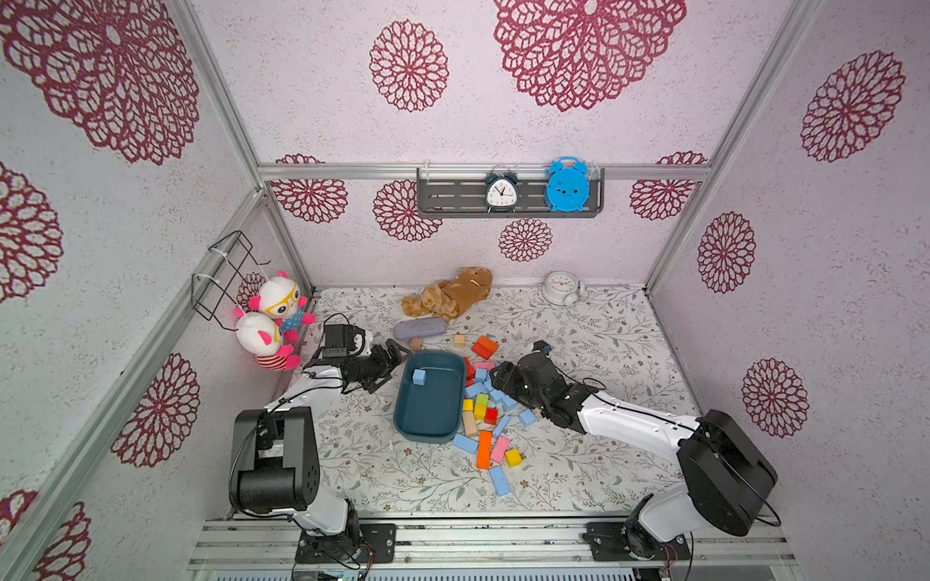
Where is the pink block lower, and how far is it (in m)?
(503, 444), 0.889 m
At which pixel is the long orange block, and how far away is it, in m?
(485, 446), 0.880 m
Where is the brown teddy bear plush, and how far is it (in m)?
(449, 298), 1.078 m
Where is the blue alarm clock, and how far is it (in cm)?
(567, 187), 91.6 cm
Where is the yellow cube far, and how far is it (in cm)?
(514, 459), 85.6 cm
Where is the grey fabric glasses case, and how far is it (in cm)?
(405, 328), 108.6 cm
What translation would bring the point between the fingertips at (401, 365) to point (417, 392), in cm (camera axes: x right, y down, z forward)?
3.3, 8.0, 6.1
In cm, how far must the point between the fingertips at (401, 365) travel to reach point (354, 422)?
19.3
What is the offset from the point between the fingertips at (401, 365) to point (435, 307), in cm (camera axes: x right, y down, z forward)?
7.9, -15.4, 9.7
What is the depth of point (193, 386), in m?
0.76
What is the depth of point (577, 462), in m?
0.87
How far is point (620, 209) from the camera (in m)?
1.07
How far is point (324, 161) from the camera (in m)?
0.94
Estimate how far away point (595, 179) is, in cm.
94.7
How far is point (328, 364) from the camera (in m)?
0.67
